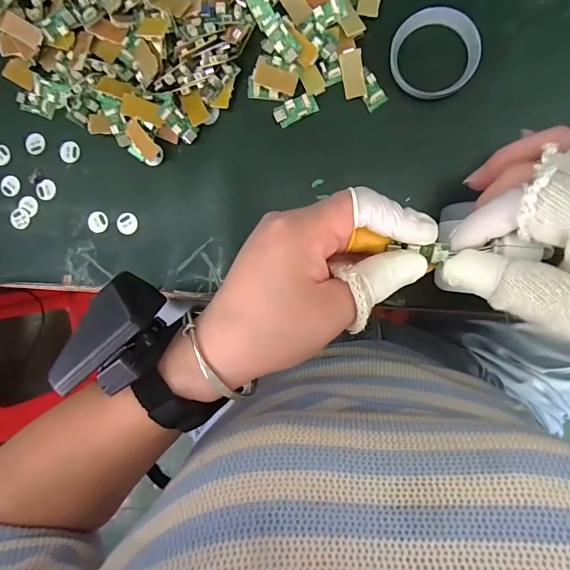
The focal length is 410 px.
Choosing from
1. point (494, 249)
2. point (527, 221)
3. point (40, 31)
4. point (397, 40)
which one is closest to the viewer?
point (527, 221)

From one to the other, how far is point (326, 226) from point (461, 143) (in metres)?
0.161

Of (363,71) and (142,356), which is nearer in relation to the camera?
(142,356)

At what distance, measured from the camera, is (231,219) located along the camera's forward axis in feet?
1.042

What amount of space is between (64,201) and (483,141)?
33.0 cm

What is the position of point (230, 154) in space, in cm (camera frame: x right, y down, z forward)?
(-4.2, -10.0, 31.6)

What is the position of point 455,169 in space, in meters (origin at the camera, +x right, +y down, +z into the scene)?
(0.121, -0.082, 0.293)

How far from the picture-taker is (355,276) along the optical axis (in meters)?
0.200

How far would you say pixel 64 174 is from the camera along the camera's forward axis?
343mm

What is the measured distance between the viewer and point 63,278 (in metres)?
0.341

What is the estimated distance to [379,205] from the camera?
0.201 metres

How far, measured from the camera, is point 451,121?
292 mm

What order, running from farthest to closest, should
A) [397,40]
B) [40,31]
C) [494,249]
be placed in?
1. [40,31]
2. [397,40]
3. [494,249]

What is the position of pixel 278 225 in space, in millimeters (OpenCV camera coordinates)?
(-3, -29, 198)

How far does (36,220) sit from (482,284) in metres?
0.345

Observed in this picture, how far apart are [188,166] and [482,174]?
0.210 m

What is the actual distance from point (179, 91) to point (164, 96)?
1.2cm

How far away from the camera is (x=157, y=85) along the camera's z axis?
306 millimetres

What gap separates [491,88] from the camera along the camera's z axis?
285mm

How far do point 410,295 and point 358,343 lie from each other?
0.093 m

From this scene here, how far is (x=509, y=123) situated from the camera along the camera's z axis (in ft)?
0.939

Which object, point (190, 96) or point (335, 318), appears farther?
point (190, 96)

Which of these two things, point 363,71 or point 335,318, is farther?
point 363,71
